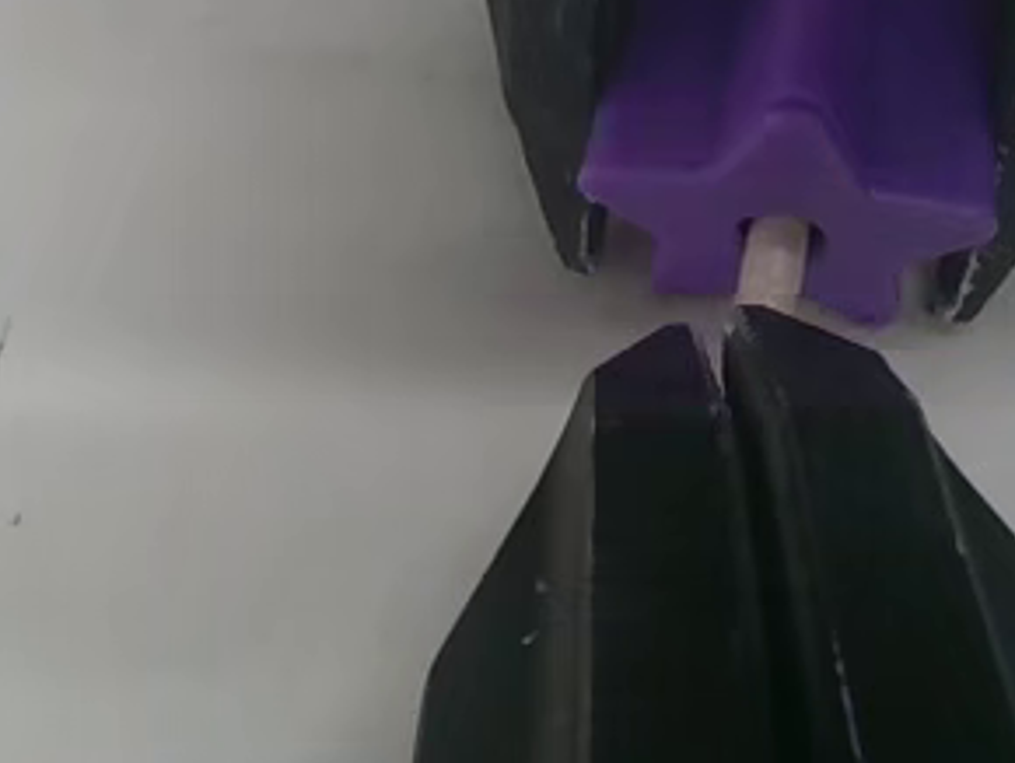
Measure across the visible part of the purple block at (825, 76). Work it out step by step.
True size ≈ 3.1 cm
Opposite edges: (626, 45), (993, 102)
Apparent size = √((993 − 626)² + (102 − 45)²) = 371 px
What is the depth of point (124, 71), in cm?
14.5
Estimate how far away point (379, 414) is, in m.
0.12
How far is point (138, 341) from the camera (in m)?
0.13
